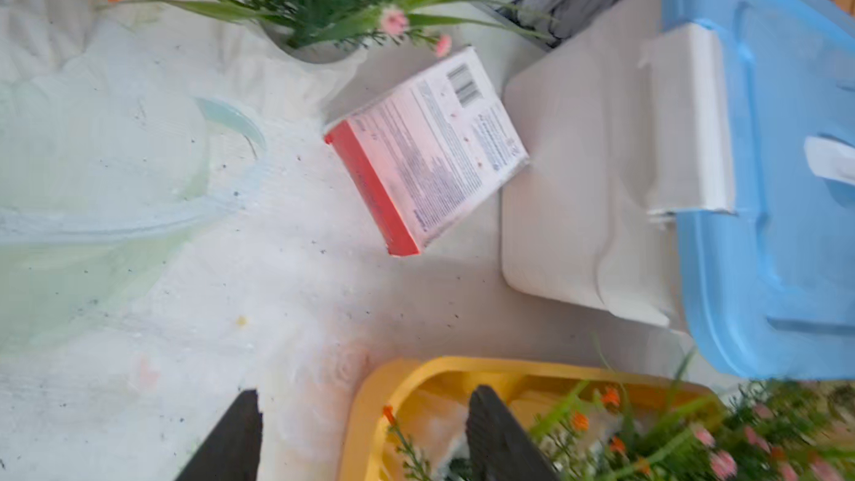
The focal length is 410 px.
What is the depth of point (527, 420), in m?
0.307
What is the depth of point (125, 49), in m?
0.267
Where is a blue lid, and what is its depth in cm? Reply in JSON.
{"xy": [820, 282], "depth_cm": 23.6}
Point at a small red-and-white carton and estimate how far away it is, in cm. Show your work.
Pixel: (430, 149)
Endpoints: (361, 195), (506, 113)
Span in the image = √((506 - 361)² + (195 - 113)²) = 167 px
True span ≈ 13.4 cm
Distance = focal length · true span / span in the image = 410 · 13.4 / 167 = 32.9 cm
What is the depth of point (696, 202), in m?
0.203
